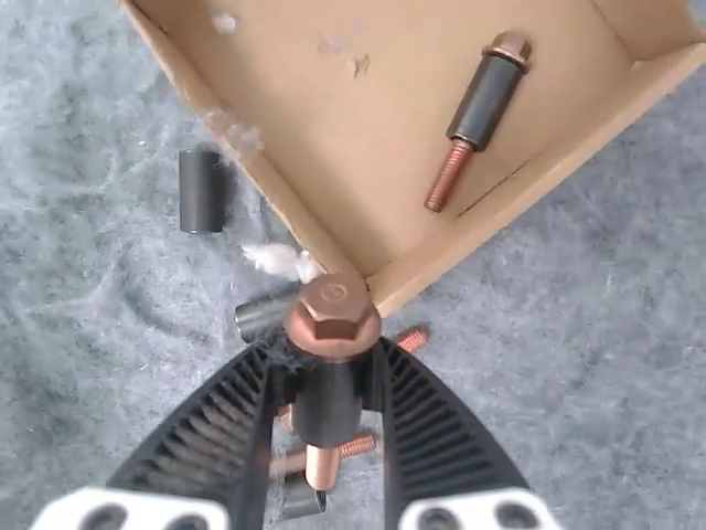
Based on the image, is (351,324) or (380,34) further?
(380,34)

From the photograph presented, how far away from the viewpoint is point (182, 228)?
0.216 metres

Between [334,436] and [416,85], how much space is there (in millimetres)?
159

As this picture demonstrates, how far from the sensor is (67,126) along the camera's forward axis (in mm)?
225

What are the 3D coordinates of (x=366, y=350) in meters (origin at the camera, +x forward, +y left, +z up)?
(0.107, -0.001, -0.018)

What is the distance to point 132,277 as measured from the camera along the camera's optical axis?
0.225m

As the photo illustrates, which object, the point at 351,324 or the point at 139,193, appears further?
the point at 139,193

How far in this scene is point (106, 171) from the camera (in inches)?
8.79

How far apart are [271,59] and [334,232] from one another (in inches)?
3.16

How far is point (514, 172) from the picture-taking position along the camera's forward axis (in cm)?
21.9

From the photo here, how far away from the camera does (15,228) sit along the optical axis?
0.729 feet

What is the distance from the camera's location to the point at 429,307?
22.5 cm

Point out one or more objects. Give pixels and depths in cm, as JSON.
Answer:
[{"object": "shallow brown cardboard box", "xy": [332, 120], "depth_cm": 22.0}, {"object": "copper hex-head bolt", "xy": [334, 314], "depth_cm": 10.2}, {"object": "black cylindrical sleeve", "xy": [328, 409], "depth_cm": 11.0}]

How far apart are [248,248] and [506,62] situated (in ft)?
0.441

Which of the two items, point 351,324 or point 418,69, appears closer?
point 351,324

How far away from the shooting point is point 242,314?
219 millimetres

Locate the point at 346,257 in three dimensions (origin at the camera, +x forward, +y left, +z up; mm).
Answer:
(224, 8, 3)

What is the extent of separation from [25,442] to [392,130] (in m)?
0.222
